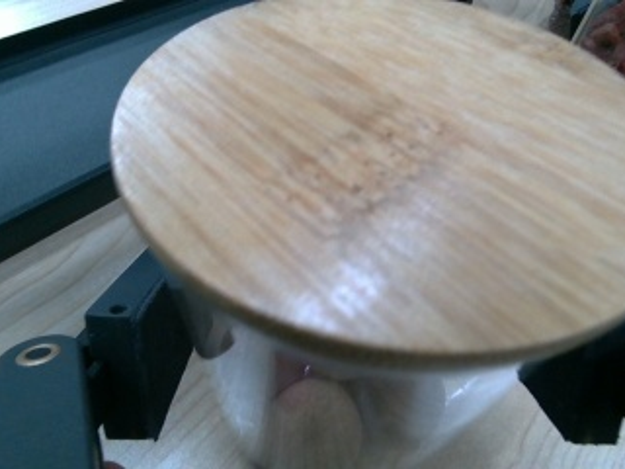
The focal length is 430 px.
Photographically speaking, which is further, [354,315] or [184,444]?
[184,444]

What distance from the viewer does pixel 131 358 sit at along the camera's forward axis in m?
0.059

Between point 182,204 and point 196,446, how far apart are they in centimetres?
9.0

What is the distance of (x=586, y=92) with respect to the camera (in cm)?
5.4

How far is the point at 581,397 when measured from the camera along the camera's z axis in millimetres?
61

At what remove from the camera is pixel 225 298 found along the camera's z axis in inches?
1.37

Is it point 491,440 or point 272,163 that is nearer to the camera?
point 272,163

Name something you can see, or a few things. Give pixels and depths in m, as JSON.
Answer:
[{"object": "lid", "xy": [407, 176], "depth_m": 0.044}]

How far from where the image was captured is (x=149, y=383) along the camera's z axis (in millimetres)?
61

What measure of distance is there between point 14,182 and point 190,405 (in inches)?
3.85

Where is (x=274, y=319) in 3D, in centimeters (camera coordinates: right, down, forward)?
(-0.3, 0.7, 3.4)

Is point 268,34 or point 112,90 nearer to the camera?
point 268,34

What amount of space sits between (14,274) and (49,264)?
0.011m

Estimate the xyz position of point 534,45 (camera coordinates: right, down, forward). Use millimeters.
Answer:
(32, -27, 61)

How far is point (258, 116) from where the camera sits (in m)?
0.049

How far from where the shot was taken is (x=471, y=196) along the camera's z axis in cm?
4.2

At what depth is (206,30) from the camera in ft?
0.201

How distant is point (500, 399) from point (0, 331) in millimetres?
147
